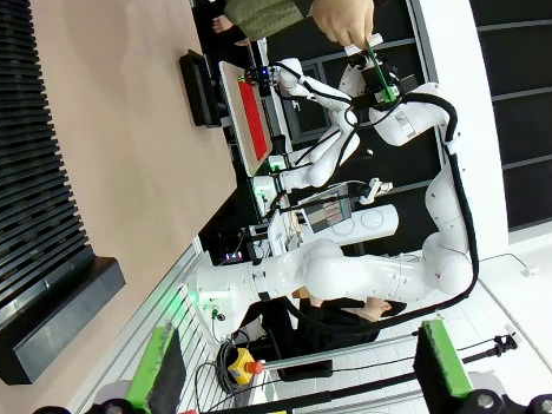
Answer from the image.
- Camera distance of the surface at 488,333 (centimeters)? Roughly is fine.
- 364 cm.
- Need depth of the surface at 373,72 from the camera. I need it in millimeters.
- 814 mm.
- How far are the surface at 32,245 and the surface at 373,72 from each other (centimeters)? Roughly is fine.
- 71 cm.
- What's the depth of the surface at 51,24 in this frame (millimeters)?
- 420 mm.
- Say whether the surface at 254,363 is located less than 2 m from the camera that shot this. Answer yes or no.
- Yes.
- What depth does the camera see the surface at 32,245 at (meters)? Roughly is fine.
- 0.31 m.
